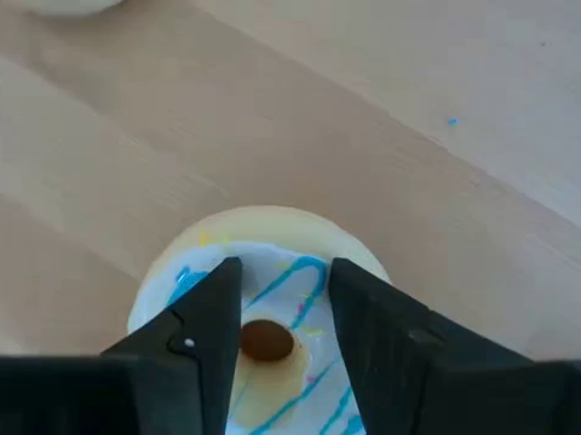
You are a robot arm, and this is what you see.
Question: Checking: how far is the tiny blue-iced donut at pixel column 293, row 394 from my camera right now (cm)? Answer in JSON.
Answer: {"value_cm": 12.5}

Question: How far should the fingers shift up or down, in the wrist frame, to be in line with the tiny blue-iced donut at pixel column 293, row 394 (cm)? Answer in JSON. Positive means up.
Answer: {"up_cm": -4.1}

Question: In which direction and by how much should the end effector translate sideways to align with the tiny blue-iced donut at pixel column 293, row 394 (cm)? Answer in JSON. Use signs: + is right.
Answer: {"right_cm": 0.2}

